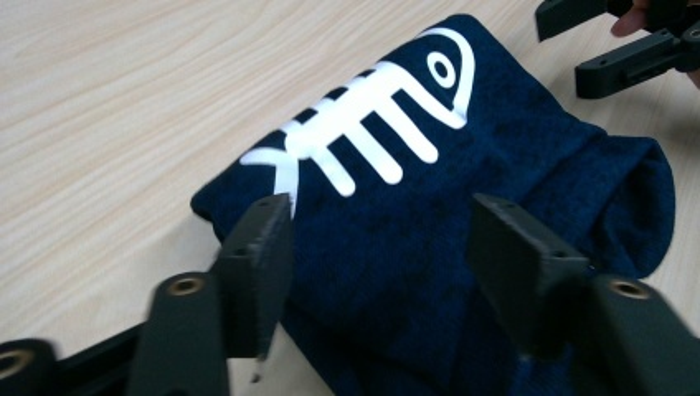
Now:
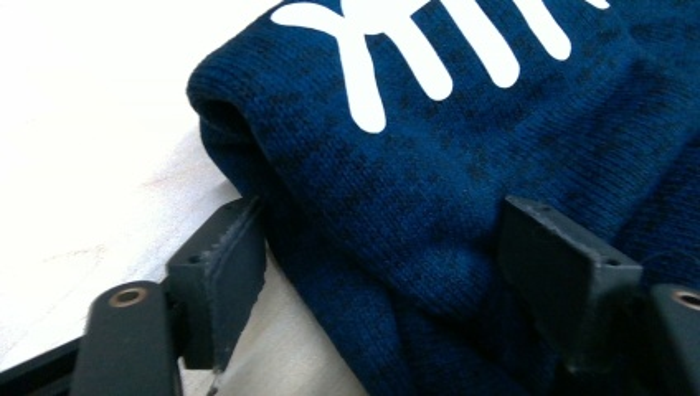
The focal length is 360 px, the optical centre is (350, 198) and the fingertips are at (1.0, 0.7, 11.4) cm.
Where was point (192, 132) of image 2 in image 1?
[181, 223]
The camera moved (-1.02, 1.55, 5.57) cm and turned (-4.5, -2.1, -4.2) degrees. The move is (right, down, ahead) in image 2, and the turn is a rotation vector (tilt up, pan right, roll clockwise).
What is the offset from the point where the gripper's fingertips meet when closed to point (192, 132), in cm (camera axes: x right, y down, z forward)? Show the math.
In image 1: (181, 223)
Lens distortion: small
Corrected for the turn = (181, 223) rotated by (4.5, 2.1, 4.2) degrees = (197, 183)
Shift in y = 183 − 132 = 51 px
Pixels from centre = 183 − 198 = -15 px
Depth = (focal length × move down − pixels from centre × move ahead) / shift = (360 × 1.55 − (-15) × 5.57) / 51 = (558 − (-83.55)) / 51 = 641.55 / 51 = 12.6 cm
Right of the camera = (x − centre x) × depth / focal length = (192 − 350) × 12.6 / 360 = -5.5 cm
Down from the camera = (y − centre y) × depth / focal length = (132 − 198) × 12.6 / 360 = -2.3 cm
From the fingertips = (right, down, depth) − fingertips = (-5.5, -2.3, 12.6) − (1.0, 0.7, 11.4) = (-6.5, -3.0, 1.2) cm
Would closing now pinch that exact spot? no
